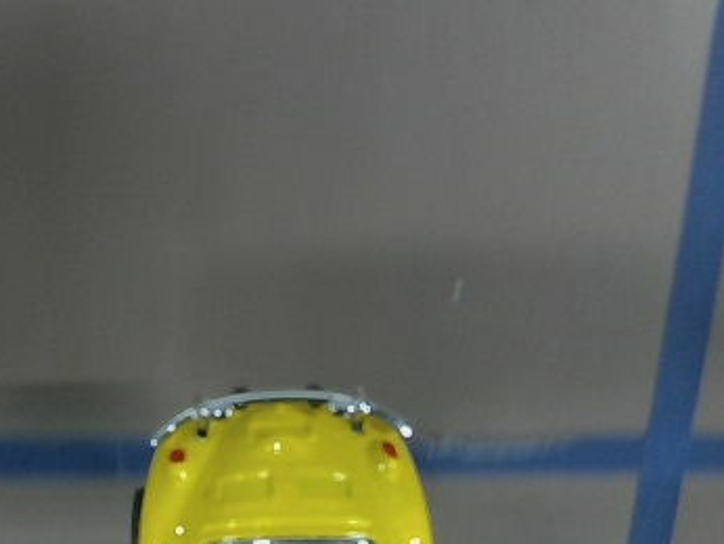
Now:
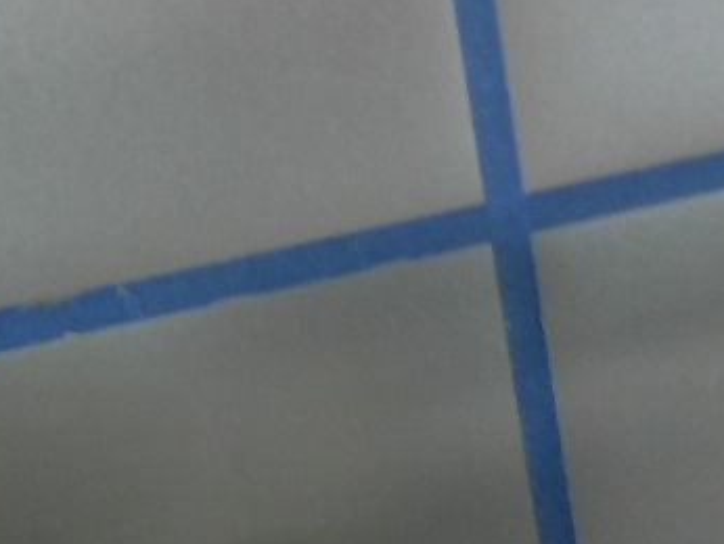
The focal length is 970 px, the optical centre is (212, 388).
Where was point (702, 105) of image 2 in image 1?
out of view
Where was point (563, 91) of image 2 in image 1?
out of view
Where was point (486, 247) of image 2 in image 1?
out of view
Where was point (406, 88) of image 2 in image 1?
out of view
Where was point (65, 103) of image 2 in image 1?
out of view
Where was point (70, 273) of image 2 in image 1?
out of view
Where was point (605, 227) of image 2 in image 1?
out of view
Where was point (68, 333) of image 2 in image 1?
out of view
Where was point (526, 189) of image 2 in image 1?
out of view
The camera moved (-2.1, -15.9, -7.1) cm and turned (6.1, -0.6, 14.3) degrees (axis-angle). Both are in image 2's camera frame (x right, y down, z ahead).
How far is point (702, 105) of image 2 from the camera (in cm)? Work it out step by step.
Same point in image 1: out of view, so can't triangulate
Depth by eye: about 23.8 cm
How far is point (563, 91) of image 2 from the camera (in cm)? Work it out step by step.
Same point in image 1: out of view, so can't triangulate
Depth by eye: about 23.4 cm
